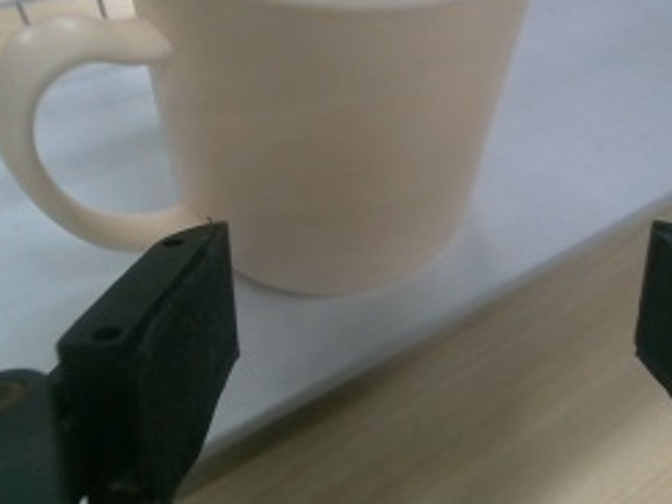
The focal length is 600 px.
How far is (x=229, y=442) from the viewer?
14.9 centimetres

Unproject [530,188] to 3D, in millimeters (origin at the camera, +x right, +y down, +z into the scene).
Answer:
(63, -21, 189)

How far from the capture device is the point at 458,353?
0.174 metres

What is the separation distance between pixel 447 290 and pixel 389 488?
0.054 metres

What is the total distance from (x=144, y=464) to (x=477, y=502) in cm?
10.8

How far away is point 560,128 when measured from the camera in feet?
0.675

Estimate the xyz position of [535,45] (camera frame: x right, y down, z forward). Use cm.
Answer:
(8.1, -8.3, 23.2)

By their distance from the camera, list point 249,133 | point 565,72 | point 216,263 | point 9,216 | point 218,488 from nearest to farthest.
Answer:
1. point 216,263
2. point 249,133
3. point 218,488
4. point 9,216
5. point 565,72

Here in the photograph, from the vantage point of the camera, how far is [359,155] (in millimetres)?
117

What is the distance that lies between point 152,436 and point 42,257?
115 millimetres

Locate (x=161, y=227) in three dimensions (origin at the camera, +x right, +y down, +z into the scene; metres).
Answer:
(-0.041, -0.006, 0.143)

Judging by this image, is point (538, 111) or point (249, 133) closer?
point (249, 133)

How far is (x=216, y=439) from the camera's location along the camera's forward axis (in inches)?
5.69

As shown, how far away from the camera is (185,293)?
0.081m

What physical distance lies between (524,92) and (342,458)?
0.144 metres

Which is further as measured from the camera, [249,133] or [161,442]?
[249,133]

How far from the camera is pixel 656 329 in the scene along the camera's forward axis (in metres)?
0.096

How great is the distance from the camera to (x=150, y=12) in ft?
0.343

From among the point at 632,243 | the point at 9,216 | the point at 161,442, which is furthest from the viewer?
the point at 632,243

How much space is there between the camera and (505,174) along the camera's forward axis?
192 millimetres

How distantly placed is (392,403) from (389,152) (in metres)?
0.077

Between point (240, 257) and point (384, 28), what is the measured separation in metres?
0.079

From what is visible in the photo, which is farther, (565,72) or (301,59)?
(565,72)
